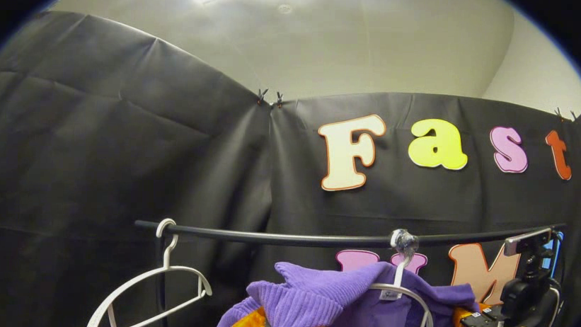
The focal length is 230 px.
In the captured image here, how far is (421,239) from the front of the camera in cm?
27.0

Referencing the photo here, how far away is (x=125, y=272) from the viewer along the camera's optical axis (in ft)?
1.279

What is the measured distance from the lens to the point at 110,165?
425 millimetres

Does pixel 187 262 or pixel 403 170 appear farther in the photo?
pixel 403 170

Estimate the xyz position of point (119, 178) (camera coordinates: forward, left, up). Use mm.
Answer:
(442, 419, -22)

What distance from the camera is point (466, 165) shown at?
2.121 ft

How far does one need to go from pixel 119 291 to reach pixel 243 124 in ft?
2.858

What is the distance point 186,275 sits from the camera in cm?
54.3

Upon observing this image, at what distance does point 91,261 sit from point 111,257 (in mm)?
58

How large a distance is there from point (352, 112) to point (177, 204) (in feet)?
2.741

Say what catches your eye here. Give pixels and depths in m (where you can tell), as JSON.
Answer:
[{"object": "black rail", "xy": [320, 240], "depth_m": 0.286}, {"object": "white hanger", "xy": [399, 274]}]

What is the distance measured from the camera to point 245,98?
1.024 meters

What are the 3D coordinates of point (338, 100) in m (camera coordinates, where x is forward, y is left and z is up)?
(1.067, -0.236, 0.356)

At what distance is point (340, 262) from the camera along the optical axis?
28.12 inches

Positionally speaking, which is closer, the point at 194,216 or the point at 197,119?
the point at 194,216

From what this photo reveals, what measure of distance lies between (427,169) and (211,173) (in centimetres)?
76.3

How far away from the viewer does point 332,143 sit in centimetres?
94.4

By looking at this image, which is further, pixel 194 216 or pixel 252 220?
pixel 252 220
